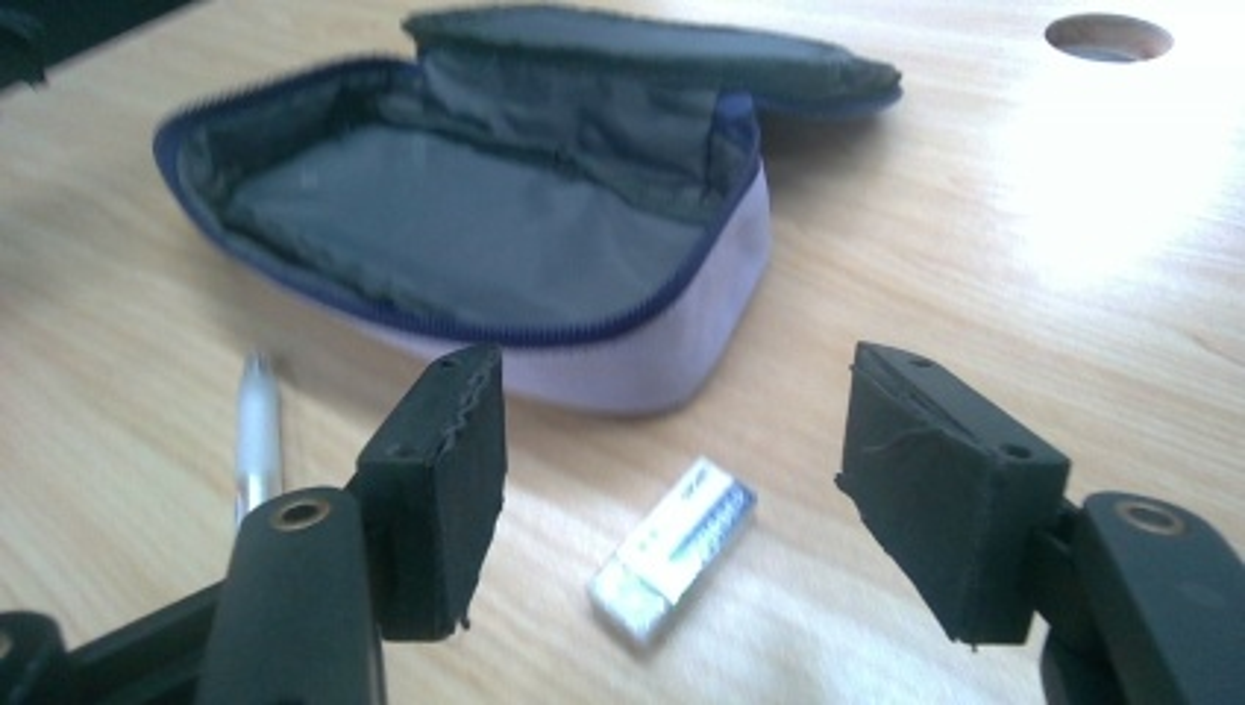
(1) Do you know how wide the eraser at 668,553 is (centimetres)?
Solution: Around 1.8 cm across.
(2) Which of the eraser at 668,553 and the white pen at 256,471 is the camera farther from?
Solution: the white pen
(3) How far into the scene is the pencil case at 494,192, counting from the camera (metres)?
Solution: I'd say 0.251 m.
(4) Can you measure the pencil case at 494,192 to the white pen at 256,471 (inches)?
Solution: ~5.2 in
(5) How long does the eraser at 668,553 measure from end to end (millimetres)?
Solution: It measures roughly 44 mm.
